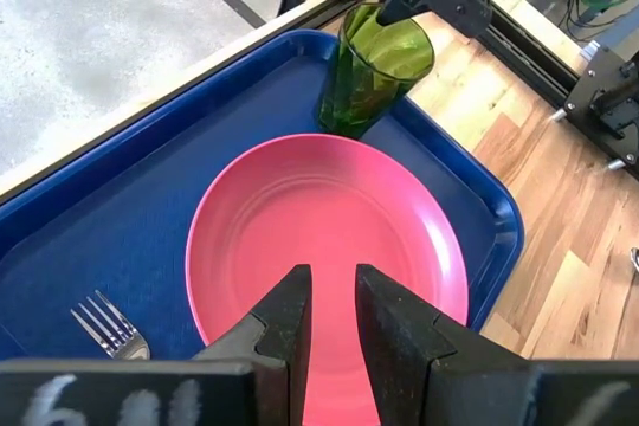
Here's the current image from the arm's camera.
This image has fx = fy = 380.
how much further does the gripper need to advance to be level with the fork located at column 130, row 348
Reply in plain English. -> Depth-wise, along the approach, the fork lies in front of the fingers by 13.6 cm.
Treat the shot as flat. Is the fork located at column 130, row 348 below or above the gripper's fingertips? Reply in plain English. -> The fork located at column 130, row 348 appears below the gripper's fingertips in the shot.
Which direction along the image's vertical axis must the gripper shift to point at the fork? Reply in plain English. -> In the gripper's camera frame, the direction toward the fork is down.
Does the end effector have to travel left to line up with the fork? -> Yes
